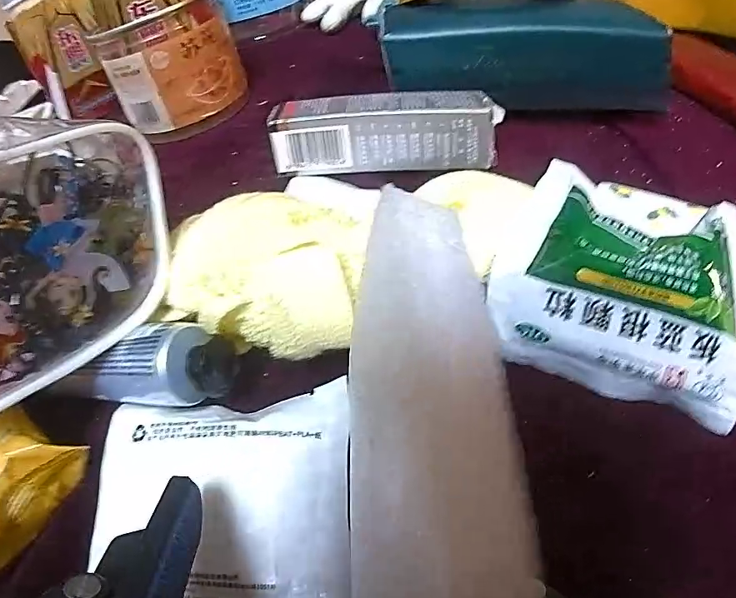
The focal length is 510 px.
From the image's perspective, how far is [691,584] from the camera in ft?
0.311

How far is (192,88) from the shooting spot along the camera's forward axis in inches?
10.52

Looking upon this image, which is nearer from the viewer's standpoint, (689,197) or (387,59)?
(689,197)

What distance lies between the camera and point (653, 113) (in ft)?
0.786

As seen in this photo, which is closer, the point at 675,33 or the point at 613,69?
the point at 613,69

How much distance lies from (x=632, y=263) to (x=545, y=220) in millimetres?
28

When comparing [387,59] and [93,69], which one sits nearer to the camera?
[387,59]

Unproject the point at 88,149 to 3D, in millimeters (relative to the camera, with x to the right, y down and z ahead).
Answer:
(-73, -43, 120)

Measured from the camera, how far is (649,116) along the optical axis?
238 millimetres

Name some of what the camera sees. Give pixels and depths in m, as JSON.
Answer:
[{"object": "white foam sheet", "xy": [424, 426], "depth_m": 0.092}, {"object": "printed white pouch", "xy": [241, 492], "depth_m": 0.125}, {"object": "green-white packet", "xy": [641, 292], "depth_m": 0.121}, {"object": "yellow towel", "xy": [274, 276], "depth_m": 0.131}]

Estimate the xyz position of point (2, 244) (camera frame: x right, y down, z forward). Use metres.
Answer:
(-0.091, -0.017, 0.105)

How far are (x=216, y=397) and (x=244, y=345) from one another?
1.9cm

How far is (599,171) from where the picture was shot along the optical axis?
20.7cm

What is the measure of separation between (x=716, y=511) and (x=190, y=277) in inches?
6.53

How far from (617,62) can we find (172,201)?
226mm

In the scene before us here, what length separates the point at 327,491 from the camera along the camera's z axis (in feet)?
0.406

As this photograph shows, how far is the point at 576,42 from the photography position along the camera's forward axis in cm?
20.4

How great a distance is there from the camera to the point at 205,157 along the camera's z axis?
26.0cm
